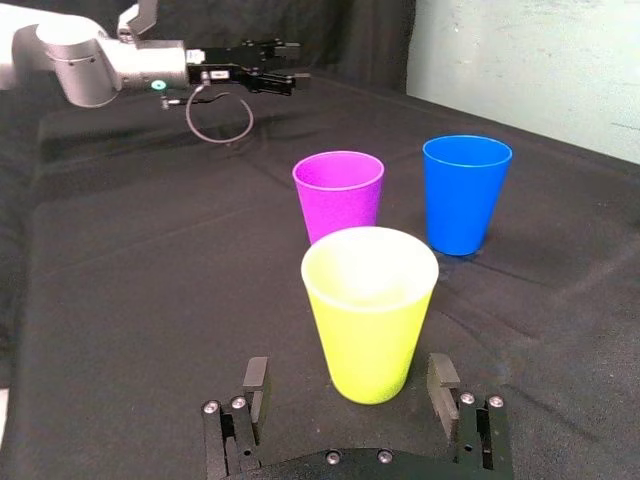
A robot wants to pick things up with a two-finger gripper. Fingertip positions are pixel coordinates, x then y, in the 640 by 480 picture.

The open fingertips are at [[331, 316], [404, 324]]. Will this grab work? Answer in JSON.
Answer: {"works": false, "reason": "too_narrow"}

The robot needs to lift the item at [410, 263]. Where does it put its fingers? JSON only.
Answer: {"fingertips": [[286, 305], [454, 311]]}

